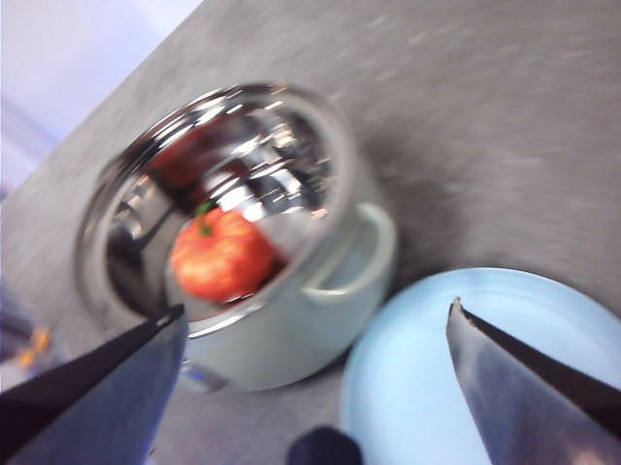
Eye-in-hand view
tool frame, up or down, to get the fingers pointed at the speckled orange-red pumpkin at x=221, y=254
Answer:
down
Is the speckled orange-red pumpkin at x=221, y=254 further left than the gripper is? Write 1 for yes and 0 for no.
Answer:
1
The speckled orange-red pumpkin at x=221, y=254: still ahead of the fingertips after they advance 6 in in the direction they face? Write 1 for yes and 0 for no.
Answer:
1
